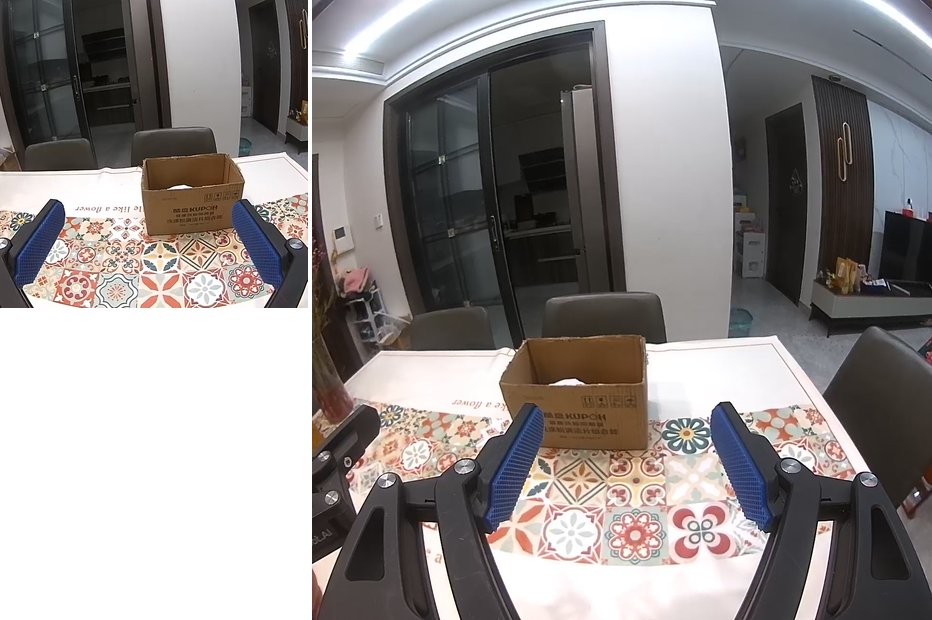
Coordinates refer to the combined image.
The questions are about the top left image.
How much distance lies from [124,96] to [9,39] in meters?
2.254

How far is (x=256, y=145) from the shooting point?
249.8 centimetres

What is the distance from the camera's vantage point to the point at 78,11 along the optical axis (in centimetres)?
282.3

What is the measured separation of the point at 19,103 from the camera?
1.624 meters

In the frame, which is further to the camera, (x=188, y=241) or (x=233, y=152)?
(x=233, y=152)

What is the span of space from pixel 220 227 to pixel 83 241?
0.362 meters

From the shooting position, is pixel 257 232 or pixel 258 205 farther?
pixel 258 205

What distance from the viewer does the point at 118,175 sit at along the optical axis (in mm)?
785

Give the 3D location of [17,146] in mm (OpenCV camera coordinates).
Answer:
(-1390, -58, 1734)

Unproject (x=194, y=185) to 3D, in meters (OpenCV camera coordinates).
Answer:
(0.119, 0.093, 0.590)

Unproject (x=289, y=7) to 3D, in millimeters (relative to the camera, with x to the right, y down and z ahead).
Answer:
(1777, -1826, 1646)

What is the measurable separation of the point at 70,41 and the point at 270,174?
1.671m

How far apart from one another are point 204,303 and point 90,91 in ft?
11.672

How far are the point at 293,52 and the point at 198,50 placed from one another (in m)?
1.670

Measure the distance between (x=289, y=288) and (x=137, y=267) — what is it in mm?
430

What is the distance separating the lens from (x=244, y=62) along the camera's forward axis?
334.2 cm

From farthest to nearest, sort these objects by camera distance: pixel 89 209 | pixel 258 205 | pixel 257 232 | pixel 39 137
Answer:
pixel 39 137 → pixel 89 209 → pixel 258 205 → pixel 257 232

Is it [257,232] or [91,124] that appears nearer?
[257,232]

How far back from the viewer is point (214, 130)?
1627 millimetres

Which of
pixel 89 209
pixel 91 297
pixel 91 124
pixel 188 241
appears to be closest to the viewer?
pixel 91 297

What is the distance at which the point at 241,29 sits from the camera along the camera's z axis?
3.061m

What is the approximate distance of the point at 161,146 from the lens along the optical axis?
34.94 inches

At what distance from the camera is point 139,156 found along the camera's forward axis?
893 mm
